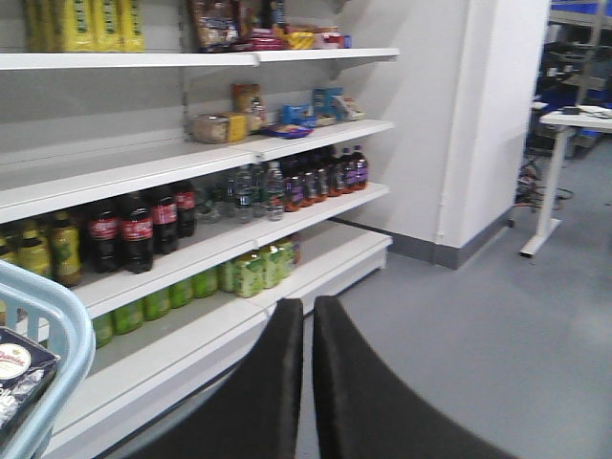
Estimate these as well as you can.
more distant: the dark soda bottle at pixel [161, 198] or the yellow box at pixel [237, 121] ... yellow box
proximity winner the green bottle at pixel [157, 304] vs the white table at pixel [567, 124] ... green bottle
